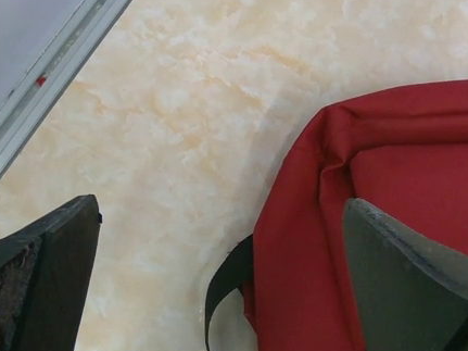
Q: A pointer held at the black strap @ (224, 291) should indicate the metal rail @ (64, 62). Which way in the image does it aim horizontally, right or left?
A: Left.
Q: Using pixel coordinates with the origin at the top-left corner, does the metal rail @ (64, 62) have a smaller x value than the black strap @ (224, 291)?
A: Yes.
